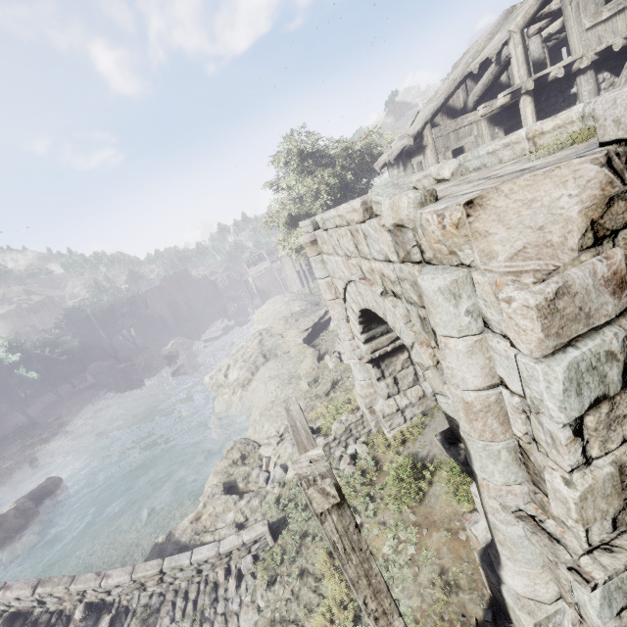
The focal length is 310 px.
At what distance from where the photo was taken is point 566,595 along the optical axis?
3.70 metres

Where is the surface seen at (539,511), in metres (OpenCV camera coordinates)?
(2.45, 2.15, 3.40)

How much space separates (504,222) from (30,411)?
57.0 m

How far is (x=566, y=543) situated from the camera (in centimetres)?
307

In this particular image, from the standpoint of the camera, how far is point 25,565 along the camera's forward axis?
15.0m

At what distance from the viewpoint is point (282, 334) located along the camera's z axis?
24281mm

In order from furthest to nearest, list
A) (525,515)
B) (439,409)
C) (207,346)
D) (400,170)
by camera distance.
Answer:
(207,346) > (400,170) > (439,409) > (525,515)

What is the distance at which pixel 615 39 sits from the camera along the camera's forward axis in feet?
32.3

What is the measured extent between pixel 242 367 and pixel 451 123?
1750 centimetres

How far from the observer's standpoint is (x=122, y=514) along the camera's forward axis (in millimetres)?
15258

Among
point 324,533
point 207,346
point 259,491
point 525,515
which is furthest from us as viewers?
point 207,346

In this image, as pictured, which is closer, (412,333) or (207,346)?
(412,333)

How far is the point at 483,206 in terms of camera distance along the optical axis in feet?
8.16

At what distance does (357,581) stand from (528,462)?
2.07 m

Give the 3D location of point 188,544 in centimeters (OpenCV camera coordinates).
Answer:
(-378, 699, 949)

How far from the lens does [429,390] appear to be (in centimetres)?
879

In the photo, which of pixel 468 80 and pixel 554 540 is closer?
pixel 554 540

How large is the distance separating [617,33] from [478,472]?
14.4 m

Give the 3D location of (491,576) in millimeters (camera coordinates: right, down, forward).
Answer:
(2473, 3658, 4359)

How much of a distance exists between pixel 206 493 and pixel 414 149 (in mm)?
16904

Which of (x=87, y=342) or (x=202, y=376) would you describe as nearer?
(x=202, y=376)

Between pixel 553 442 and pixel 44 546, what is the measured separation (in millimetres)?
22840

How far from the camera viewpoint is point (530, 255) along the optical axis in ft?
7.66
